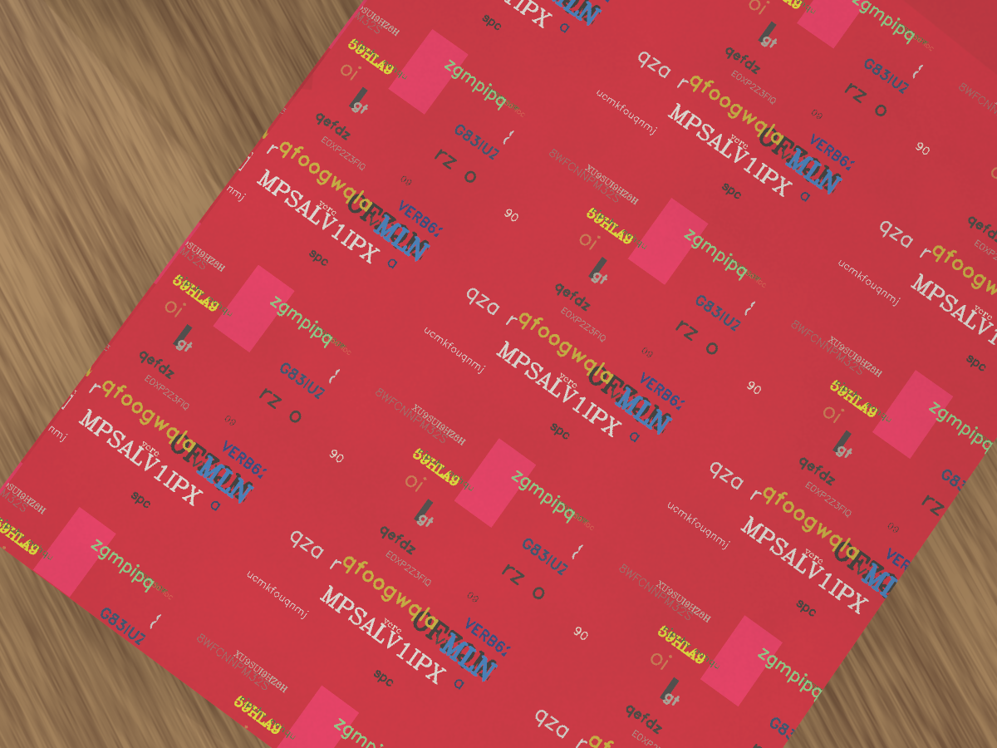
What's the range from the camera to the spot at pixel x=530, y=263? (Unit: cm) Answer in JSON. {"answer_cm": 22.7}
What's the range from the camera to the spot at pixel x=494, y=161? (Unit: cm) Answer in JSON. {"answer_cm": 22.8}
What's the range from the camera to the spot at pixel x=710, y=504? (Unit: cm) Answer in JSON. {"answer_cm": 22.4}
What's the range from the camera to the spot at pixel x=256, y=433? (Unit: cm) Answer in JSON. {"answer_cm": 22.5}
